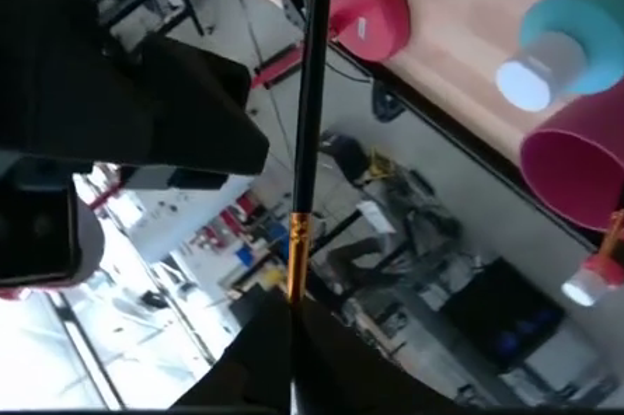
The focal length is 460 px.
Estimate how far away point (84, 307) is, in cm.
373.1
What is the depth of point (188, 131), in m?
0.139
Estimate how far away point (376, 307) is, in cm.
321.1
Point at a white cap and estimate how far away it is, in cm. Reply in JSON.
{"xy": [541, 70], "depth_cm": 18.4}
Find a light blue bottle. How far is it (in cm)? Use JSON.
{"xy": [595, 28], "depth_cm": 17.9}
